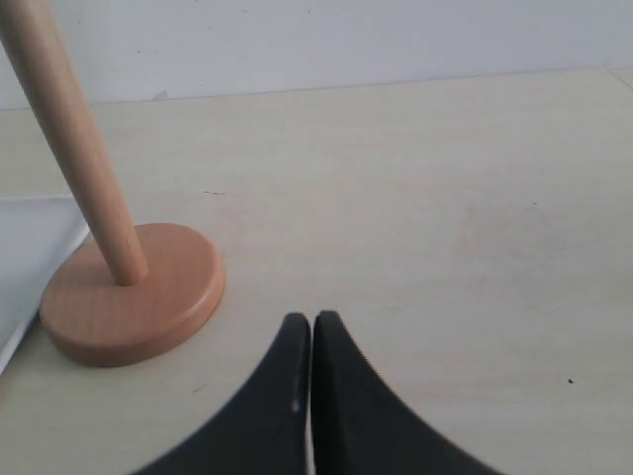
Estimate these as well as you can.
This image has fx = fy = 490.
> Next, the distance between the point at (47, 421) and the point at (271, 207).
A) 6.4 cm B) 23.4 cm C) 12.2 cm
B
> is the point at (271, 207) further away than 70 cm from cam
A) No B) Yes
A
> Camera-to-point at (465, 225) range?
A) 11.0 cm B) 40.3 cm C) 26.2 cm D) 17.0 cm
B
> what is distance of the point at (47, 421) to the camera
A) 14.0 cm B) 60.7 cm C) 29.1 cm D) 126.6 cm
C
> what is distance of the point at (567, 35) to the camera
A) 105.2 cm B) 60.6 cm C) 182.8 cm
B
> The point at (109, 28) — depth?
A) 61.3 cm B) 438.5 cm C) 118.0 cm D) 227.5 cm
A
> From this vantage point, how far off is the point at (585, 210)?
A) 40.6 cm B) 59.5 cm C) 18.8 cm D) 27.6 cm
A
